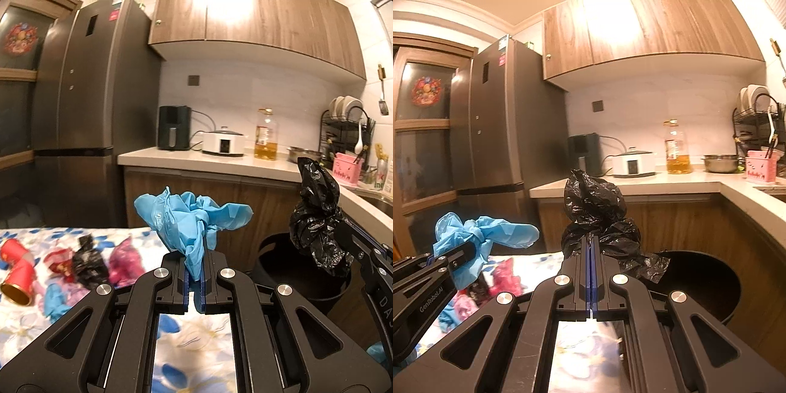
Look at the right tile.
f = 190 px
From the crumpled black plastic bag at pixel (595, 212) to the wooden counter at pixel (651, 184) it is 705mm.
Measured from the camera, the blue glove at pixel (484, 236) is 169mm away.
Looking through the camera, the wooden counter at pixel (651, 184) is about 795mm away.
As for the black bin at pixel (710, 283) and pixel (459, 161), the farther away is pixel (459, 161).
